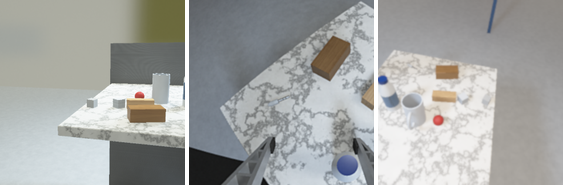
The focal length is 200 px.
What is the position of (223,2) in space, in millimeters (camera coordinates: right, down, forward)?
(-689, -1001, 2058)

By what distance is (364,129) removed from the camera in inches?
15.84

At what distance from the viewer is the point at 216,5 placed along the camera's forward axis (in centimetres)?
208.4

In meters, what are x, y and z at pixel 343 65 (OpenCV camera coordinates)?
(0.154, -0.070, 0.482)

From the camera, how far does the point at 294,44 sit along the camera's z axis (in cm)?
150.1

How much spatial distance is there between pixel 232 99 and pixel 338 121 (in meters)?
0.286

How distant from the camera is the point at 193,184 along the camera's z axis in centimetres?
45.7

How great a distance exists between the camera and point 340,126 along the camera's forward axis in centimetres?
42.3

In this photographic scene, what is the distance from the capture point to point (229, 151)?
1.296m

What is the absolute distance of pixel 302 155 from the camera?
0.421m

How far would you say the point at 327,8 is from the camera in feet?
5.175

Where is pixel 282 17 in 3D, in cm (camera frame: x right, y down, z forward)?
(-0.5, -66.0, 167.1)

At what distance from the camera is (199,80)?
64.94 inches
